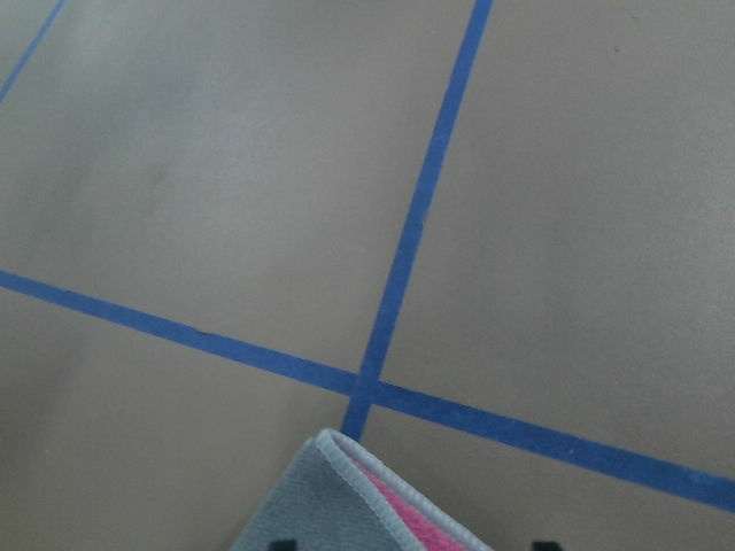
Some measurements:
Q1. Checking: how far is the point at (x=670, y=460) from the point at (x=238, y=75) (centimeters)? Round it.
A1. 32

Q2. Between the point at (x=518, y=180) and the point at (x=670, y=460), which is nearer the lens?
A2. point at (x=670, y=460)

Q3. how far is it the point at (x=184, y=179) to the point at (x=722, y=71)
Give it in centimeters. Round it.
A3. 29

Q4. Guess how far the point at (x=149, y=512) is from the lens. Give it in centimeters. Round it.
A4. 24

